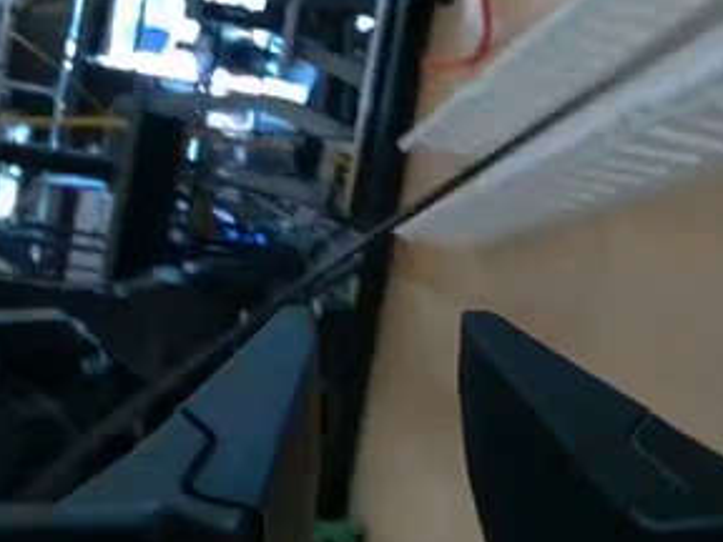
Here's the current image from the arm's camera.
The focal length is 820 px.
Distance (the surface at column 558, row 264, the surface at column 445, row 503):
15.0cm
d(the surface at column 335, row 277, the surface at column 699, row 191):
35.8cm
nearer to lens (the surface at column 249, row 432 / the surface at column 445, row 503):
the surface at column 249, row 432
farther one between the surface at column 41, row 58 and the surface at column 558, row 264:
the surface at column 41, row 58
the surface at column 335, row 277 distance from viewpoint:
59.9cm
the surface at column 699, row 191 camera distance:
26.6cm
depth to the surface at column 699, row 402:
25.3cm
